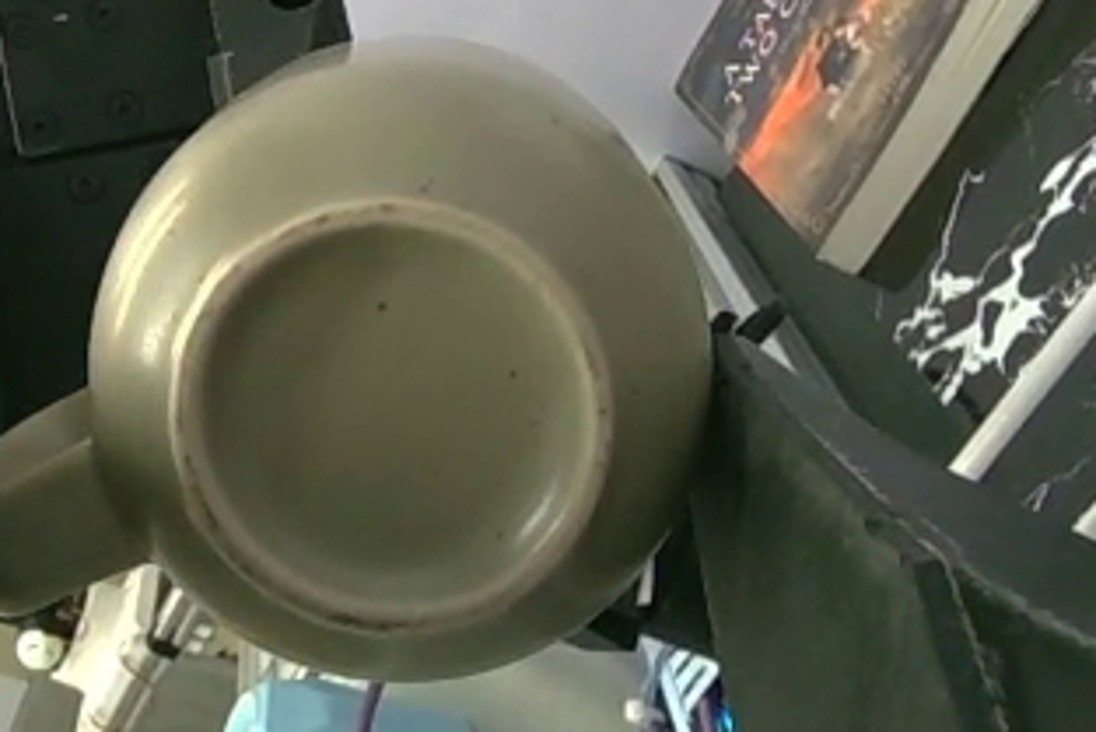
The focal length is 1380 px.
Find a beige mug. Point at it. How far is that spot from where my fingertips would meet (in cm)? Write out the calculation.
Where the fingertips would meet: pixel (337, 369), depth ≈ 14.9 cm
Beige mug: pixel (390, 411), depth ≈ 12.0 cm
Ahead = object depth - fingertip depth = 12.0 - 14.9 = -2.9 cm
Right of the fingertips ≈ 0.5 cm
Down from the fingertips ≈ 0.0 cm
Straight-line distance = sqrt(ahead^2 + right^2 + down^2) = sqrt((-2.9)^2 + 0.5^2 + 0.0^2) = 2.9 cm
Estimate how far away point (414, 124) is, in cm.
12.3
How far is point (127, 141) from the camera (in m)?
0.24
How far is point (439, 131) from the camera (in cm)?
12.2
